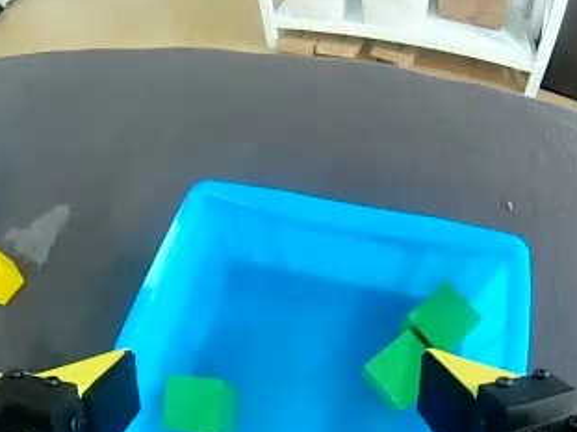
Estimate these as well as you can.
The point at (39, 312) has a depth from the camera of 10 inches.
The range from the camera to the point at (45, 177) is 13 inches.
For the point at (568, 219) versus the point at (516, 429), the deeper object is the point at (568, 219).
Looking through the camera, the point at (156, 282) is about 7 inches away.
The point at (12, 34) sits 94 inches from the camera.
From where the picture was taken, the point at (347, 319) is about 9 inches away.
